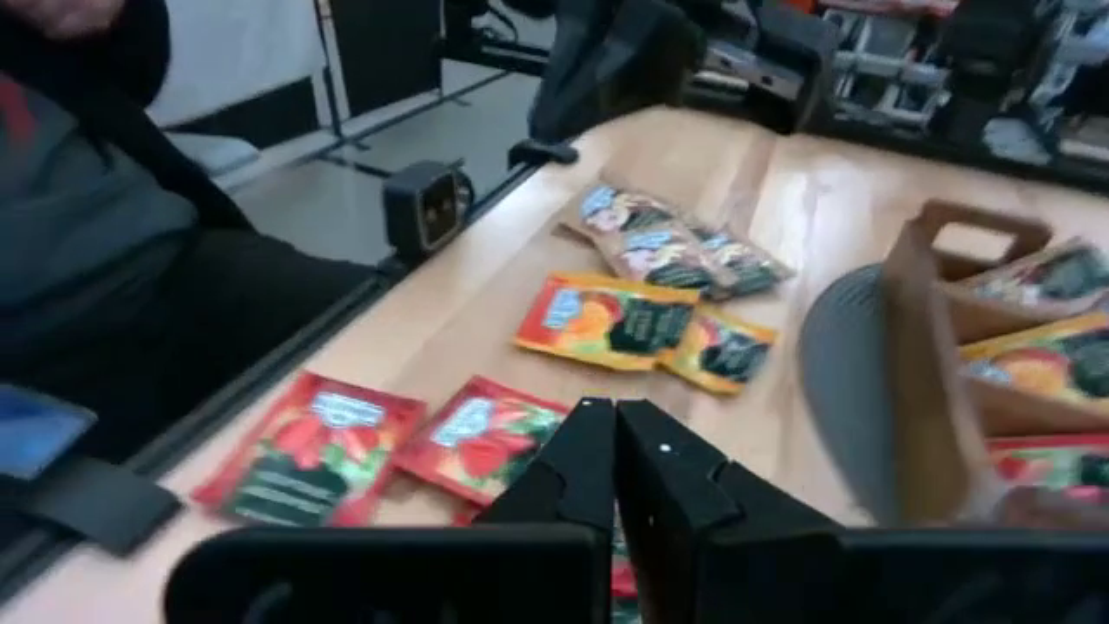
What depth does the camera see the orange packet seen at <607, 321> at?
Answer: Around 0.308 metres.
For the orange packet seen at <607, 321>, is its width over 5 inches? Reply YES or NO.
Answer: NO.
